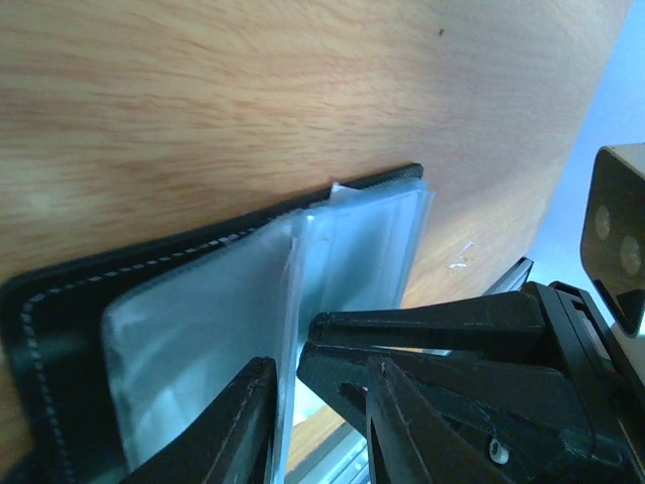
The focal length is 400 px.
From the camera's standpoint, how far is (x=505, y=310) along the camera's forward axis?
0.14 meters

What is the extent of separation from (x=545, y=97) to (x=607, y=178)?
249 mm

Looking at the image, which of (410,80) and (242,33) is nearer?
(242,33)

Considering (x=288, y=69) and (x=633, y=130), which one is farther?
(x=633, y=130)

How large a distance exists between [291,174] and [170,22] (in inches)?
2.03

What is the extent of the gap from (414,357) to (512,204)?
11.85 inches

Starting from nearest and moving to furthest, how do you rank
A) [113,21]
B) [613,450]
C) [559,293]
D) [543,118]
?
[113,21] < [613,450] < [559,293] < [543,118]

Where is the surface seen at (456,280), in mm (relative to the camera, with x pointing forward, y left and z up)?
(311, -108, -33)

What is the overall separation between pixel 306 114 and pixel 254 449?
0.09 meters

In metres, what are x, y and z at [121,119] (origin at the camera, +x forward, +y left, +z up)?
(0.073, 0.037, 0.022)

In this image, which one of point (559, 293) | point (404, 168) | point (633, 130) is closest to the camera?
point (559, 293)

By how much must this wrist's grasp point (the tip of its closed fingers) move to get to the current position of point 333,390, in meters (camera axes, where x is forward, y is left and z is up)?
(0.035, -0.004, -0.016)

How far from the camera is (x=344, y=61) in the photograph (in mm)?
115

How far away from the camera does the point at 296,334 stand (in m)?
0.13

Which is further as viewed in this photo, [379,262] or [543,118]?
[543,118]

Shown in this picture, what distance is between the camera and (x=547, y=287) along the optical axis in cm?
14.7

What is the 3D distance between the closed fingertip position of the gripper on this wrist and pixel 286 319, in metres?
0.03

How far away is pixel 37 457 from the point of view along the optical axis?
82 mm

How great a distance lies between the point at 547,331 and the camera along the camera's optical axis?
0.419 feet

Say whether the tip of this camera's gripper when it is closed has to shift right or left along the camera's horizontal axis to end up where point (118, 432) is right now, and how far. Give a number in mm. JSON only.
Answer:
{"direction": "left", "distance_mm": 49}

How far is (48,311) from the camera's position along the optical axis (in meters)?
0.07

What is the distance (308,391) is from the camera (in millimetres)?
156

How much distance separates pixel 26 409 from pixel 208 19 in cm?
8.6

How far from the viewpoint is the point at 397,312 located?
0.454 feet

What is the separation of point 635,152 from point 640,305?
40 mm

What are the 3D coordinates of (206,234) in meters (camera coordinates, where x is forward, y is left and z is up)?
(0.097, 0.028, 0.001)

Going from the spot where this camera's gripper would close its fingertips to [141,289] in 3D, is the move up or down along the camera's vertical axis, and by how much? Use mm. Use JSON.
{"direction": "up", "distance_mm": 23}
